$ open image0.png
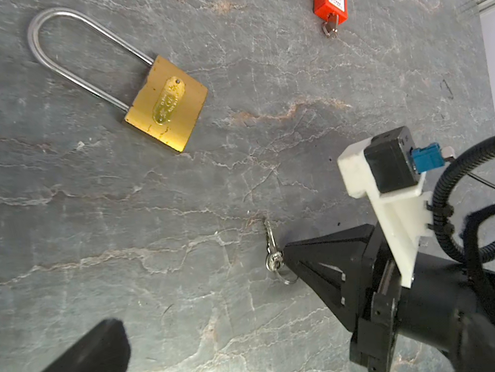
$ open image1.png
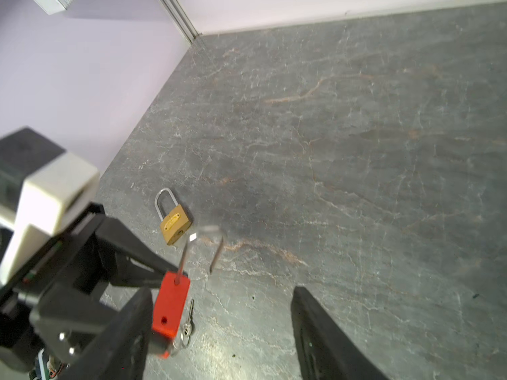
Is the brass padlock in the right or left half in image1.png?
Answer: left
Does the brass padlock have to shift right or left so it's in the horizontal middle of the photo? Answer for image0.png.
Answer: right
